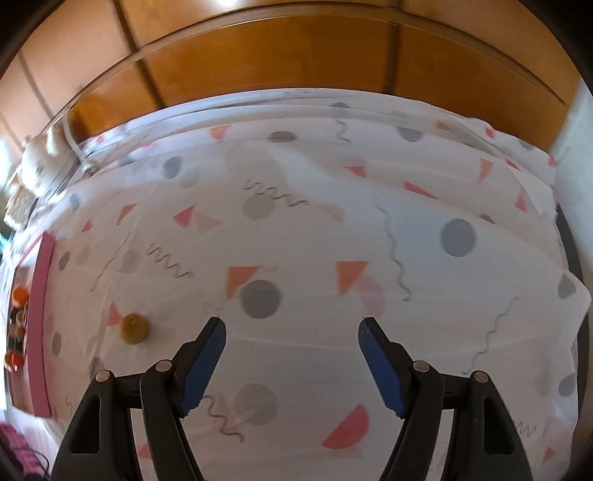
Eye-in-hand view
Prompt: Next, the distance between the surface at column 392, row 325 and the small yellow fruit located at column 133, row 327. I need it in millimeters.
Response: 199 millimeters

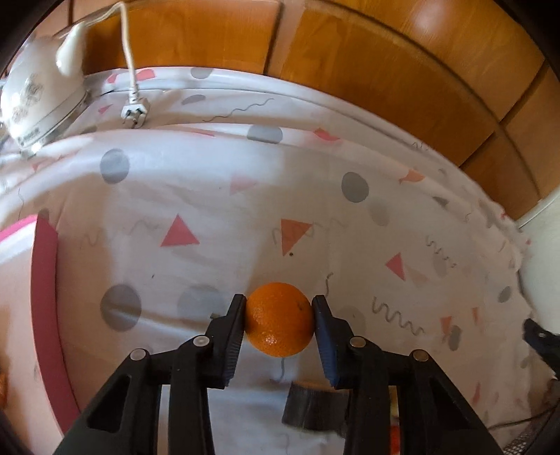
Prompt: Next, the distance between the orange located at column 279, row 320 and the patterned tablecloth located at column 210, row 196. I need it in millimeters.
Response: 107 millimeters

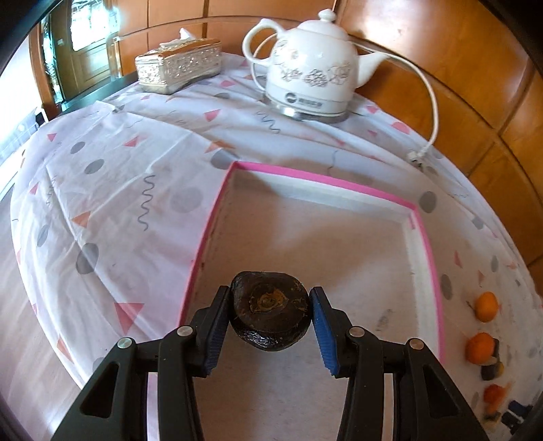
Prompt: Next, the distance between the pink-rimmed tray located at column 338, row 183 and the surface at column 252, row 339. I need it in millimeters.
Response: 146 millimeters

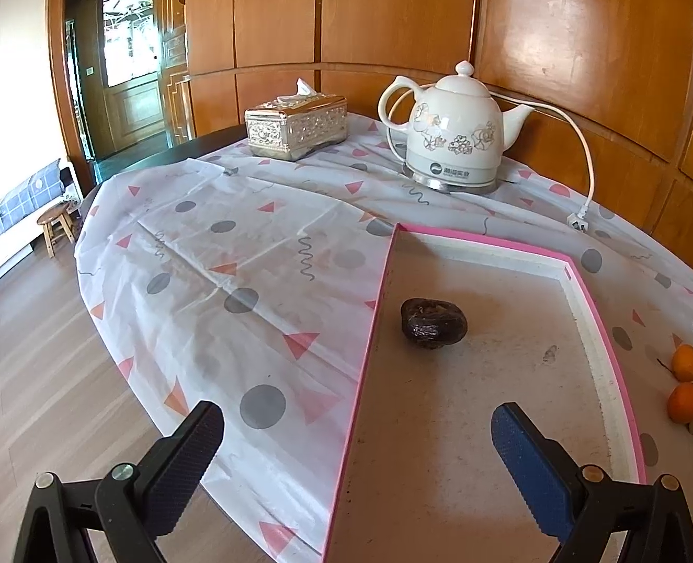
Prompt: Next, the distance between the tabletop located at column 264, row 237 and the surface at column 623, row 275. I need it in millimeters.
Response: 435 millimeters

